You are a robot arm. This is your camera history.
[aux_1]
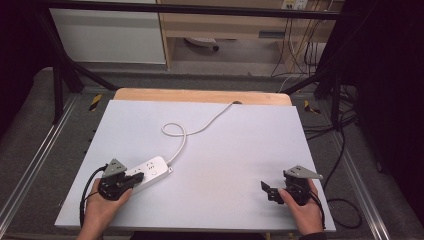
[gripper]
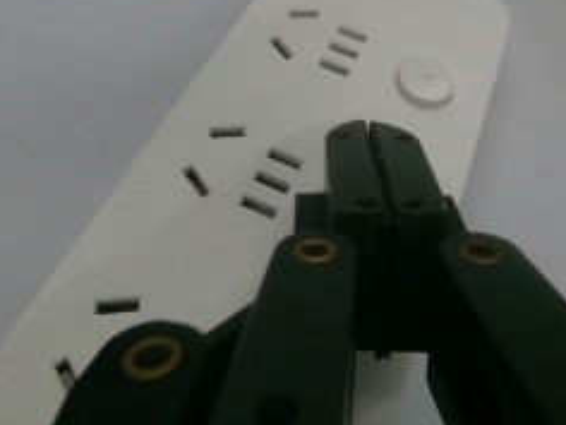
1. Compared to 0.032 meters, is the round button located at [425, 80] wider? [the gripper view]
no
